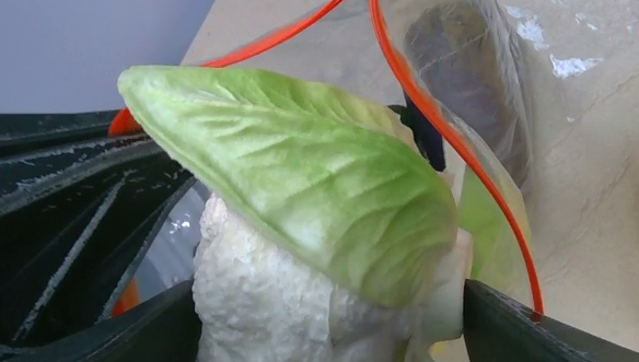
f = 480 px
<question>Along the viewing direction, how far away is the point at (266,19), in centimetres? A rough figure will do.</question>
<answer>44 centimetres.</answer>
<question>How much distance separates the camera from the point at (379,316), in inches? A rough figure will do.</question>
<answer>4 inches.</answer>
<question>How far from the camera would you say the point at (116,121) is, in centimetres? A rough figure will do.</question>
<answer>13 centimetres.</answer>
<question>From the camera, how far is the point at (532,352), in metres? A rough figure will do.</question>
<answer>0.09 metres.</answer>
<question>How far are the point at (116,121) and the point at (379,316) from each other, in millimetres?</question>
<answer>89 millimetres.</answer>
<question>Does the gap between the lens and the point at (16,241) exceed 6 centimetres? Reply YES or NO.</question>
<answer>YES.</answer>
